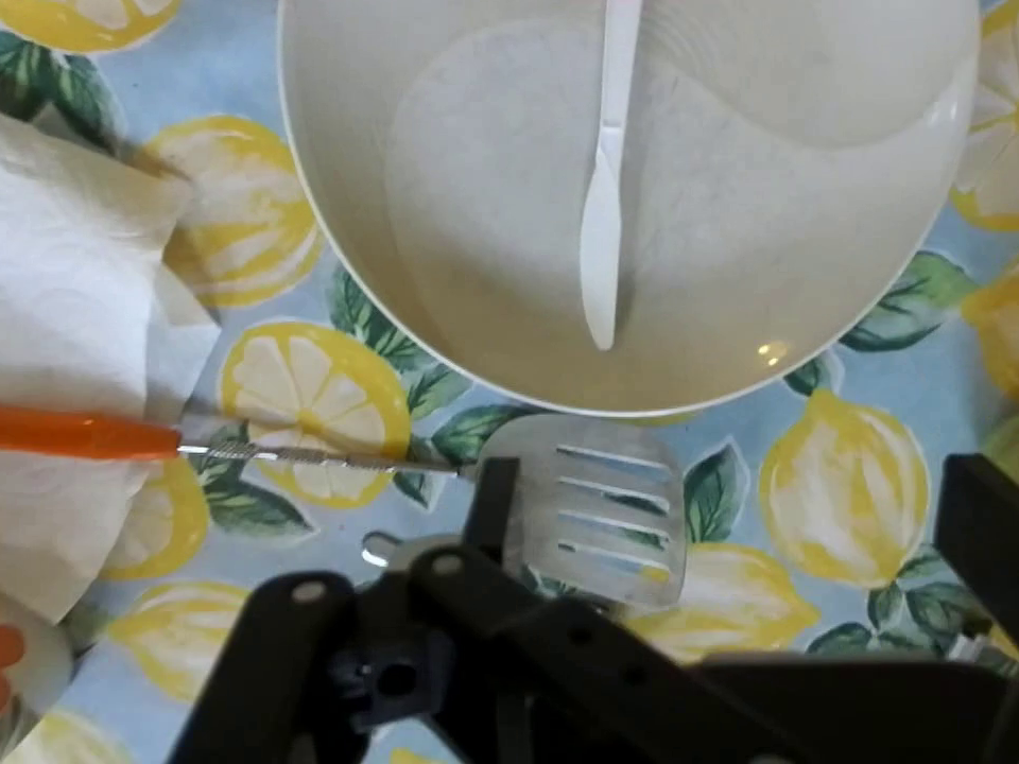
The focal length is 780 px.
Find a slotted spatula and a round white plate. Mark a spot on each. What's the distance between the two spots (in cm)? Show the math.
Slotted spatula: pixel (594, 509), depth: about 30.6 cm
Round white plate: pixel (807, 232), depth: about 27.9 cm
Difference in the image plane: about 12.9 cm
Depth difference = 30.6 - 27.9 = 2.7 cm
Straight-line distance = sqrt(difference in the image plane^2 + depth difference^2) = sqrt(12.9^2 + 2.7^2) = 13.2 cm
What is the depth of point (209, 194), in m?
0.290
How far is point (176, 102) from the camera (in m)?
0.279
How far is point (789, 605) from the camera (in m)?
0.345
